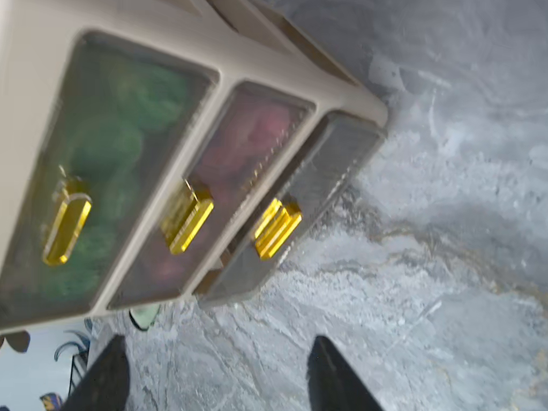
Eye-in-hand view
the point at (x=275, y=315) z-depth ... 0.351m.
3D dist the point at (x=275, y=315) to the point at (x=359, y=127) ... 0.189m.
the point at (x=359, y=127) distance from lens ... 0.239m.
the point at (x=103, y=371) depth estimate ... 0.080m.
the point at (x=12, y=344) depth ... 0.578m.
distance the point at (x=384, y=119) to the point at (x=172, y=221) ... 0.166m.
